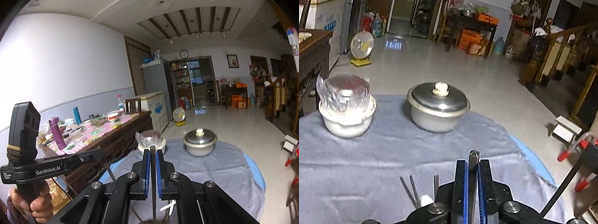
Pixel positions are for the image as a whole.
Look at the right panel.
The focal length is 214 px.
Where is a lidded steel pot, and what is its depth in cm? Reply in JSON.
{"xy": [437, 105], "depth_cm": 66.7}
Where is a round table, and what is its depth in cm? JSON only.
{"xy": [330, 168], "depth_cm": 44.4}
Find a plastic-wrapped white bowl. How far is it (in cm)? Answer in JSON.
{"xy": [347, 105], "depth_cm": 51.3}
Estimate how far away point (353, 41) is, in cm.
223.8
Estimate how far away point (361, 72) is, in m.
2.244
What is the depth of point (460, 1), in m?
4.220
